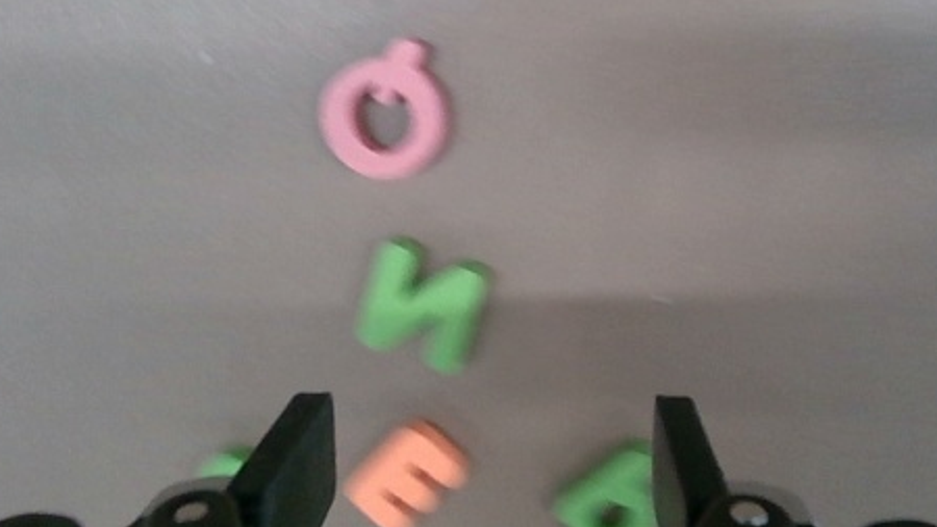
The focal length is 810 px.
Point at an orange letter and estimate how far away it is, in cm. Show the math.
Location: (411, 475)
Endpoints: (368, 517), (449, 436)
Size in the image = √((449 − 368)² + (517 − 436)²) = 115 px
Real size ≈ 3.5 cm
Depth = focal length × real size ÷ size in the image = 810 × 3.5 ÷ 115 = 24.7 cm
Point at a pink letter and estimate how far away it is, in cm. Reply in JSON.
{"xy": [382, 115], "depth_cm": 22.6}
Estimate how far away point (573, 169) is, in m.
0.225
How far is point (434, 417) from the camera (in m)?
0.240
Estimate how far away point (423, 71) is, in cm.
22.1
